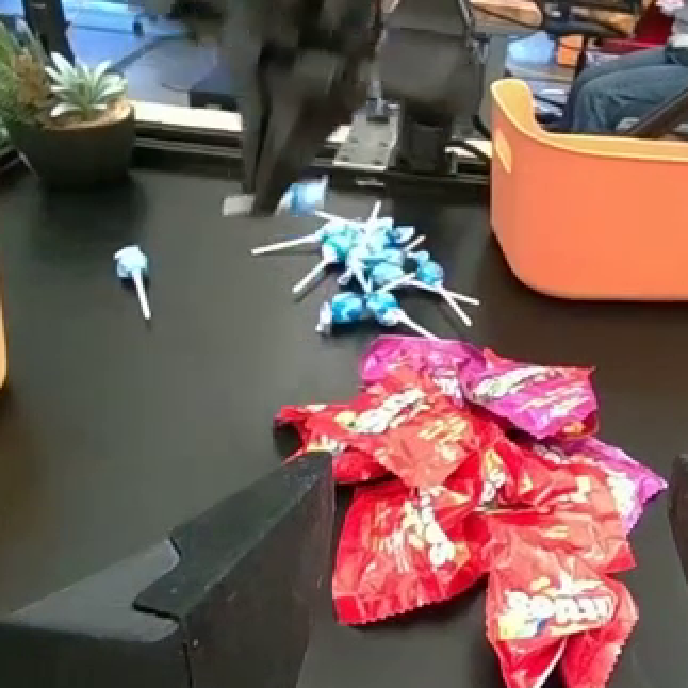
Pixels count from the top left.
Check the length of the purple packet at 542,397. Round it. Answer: Approximately 7 centimetres.
